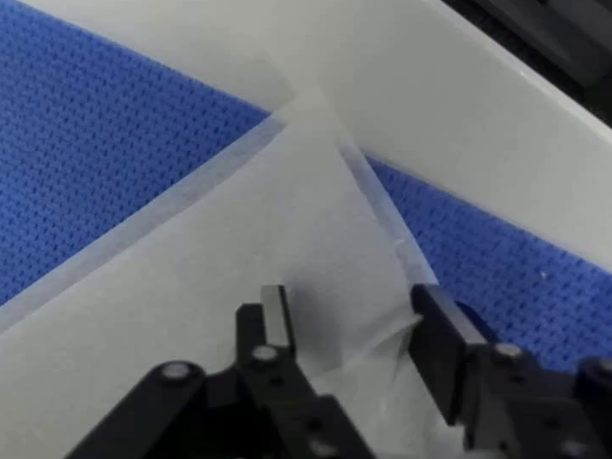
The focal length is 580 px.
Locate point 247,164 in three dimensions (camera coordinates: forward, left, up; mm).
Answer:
(173, 18, 19)

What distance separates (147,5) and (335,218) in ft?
0.304

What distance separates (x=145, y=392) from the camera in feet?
0.363

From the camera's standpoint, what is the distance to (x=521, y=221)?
0.169 metres

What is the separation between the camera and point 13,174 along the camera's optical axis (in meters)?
0.189

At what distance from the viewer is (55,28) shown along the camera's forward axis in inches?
7.27

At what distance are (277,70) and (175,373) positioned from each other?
0.331 ft

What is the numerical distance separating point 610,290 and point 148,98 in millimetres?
140

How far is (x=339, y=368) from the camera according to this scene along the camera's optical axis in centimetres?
17.0

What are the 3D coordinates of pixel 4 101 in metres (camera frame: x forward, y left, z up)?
(0.189, 0.102, 0.044)

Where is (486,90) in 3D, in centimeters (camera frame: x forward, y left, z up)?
(16.9, -4.9, 3.8)

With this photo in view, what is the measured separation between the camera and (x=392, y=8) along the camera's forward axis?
0.173 m

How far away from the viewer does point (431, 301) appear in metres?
0.154

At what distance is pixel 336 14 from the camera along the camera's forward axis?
17.5cm

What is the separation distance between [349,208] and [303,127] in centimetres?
2.7

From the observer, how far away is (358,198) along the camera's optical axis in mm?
166

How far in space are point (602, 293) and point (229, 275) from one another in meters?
0.100
